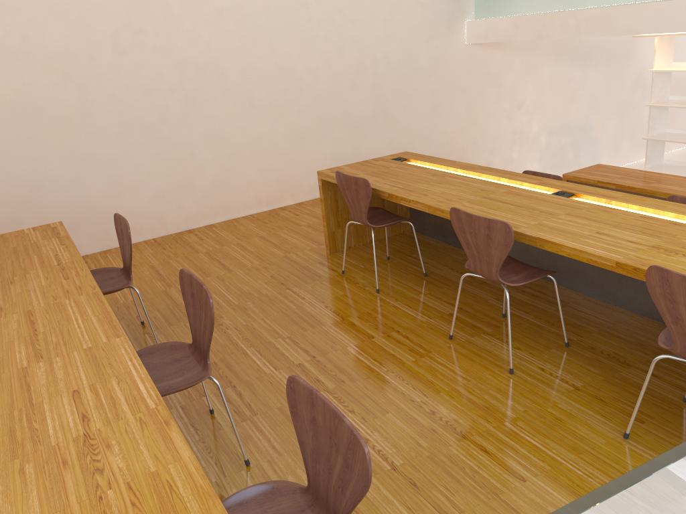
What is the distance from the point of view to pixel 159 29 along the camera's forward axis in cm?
465

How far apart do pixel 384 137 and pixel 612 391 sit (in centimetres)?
402

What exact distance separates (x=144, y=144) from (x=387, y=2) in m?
2.64

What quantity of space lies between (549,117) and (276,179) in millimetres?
3602

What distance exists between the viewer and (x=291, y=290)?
3720mm

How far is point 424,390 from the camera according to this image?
2572 mm

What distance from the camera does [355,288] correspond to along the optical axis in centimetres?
366

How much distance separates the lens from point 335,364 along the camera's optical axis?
9.34 ft

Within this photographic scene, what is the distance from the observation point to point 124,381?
1712mm

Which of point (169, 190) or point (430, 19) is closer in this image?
point (169, 190)

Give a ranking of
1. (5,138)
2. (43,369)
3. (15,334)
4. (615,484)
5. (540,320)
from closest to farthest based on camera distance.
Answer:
(615,484) < (43,369) < (15,334) < (540,320) < (5,138)

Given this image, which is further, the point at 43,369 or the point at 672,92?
the point at 672,92

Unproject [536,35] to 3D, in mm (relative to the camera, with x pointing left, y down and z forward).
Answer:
(-1762, -2018, 5399)

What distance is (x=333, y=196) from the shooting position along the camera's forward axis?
4.15 meters

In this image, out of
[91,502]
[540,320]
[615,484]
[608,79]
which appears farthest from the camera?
[608,79]

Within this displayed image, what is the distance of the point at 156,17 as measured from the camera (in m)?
4.62

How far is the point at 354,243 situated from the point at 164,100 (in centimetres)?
198

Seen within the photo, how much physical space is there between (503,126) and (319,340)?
4584mm

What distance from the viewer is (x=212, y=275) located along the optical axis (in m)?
4.10

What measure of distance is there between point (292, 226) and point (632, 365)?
9.87 feet

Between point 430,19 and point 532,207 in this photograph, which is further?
point 430,19

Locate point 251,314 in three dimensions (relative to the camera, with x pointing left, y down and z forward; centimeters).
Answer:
(53, 33, 346)

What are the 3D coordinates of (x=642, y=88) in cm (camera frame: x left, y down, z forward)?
(-395, -223, 785)
